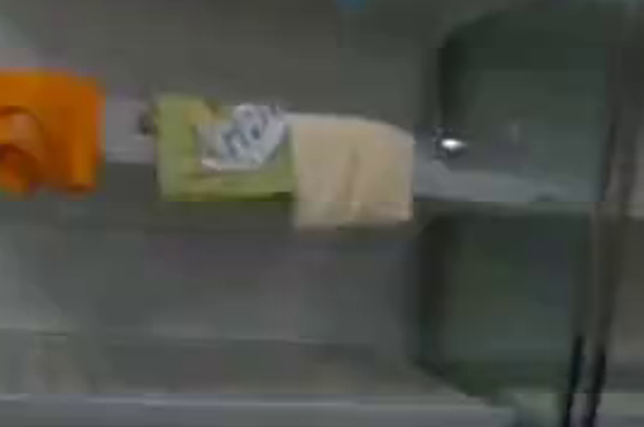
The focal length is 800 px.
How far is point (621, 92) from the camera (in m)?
1.116
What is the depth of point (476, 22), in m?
1.465
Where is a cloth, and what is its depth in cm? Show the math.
Pixel: (25, 111)
Endpoints: (28, 70), (28, 193)
Size in the image = 193 - 70 = 123 px
Actual size: about 15.6 cm
Distance = focal length * actual size / size in the image = 800 * 15.6 / 123 = 101.5 cm
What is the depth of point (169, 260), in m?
1.472
